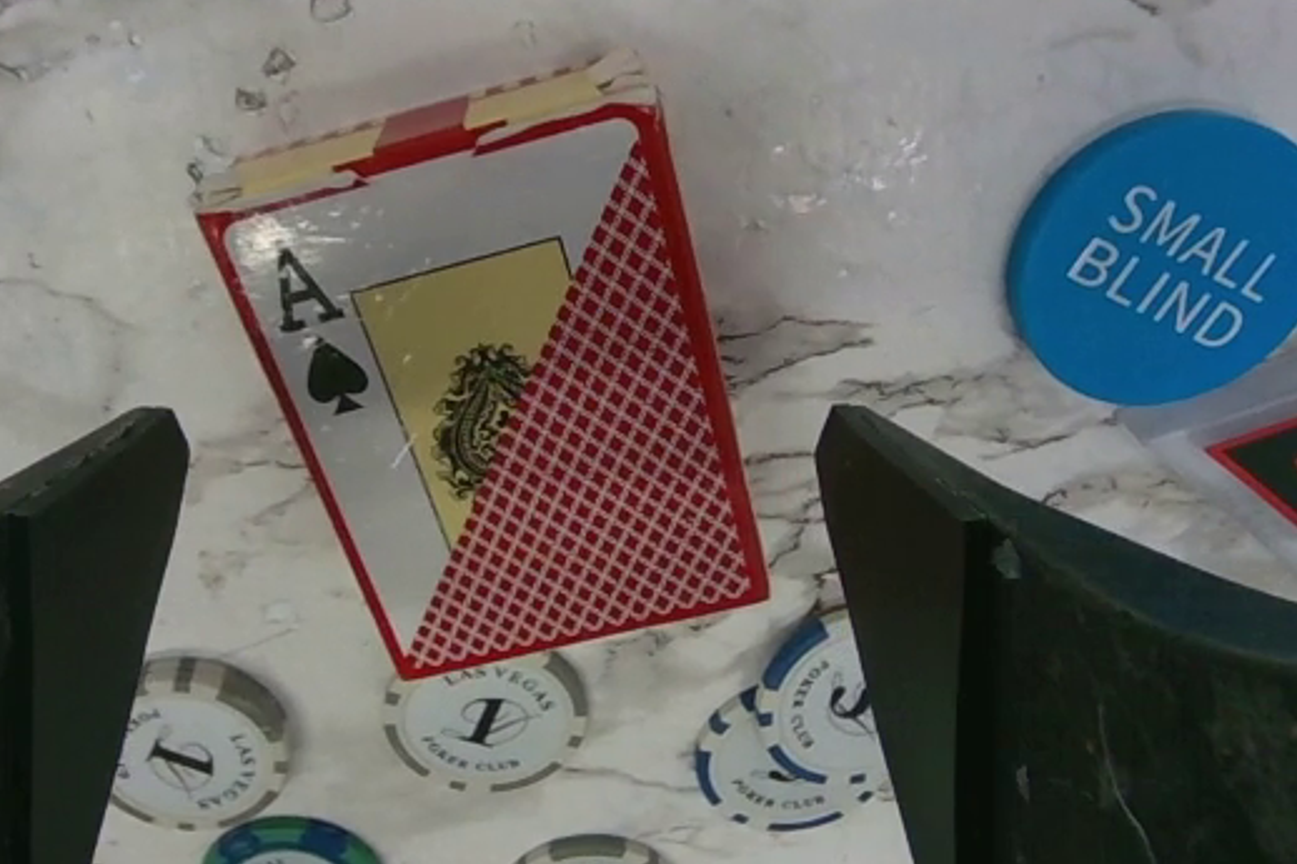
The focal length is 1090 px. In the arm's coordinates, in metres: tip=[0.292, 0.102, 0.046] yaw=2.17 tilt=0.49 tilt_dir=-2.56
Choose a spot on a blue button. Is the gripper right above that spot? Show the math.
Blue button: pixel (1173, 236)
Where the gripper would land: (506, 388)
Error right in the picture ≈ 0.106 m
Error up in the picture ≈ 0.016 m
Picture right, in the arm's axes = (cos(yaw), sin(yaw)) = (cos(2.17), sin(2.17)) = (-0.564, 0.826)
Picture up, in the arm's axes = (-sin(yaw), cos(yaw)) = (-0.826, -0.564)
Move = error right × picture right + error up × picture up = 0.106 × (-0.564, 0.826) + 0.016 × (-0.826, -0.564) = (-0.073, 0.079) m
Goal = tip + move = (0.292, 0.102) + (-0.073, 0.079) = (0.219, 0.181) m
Distance to move = √((-0.073)² + 0.079²) = 0.108 m
Lined up (within 0.02 m)? 0.108 ≥ 0.02, so no
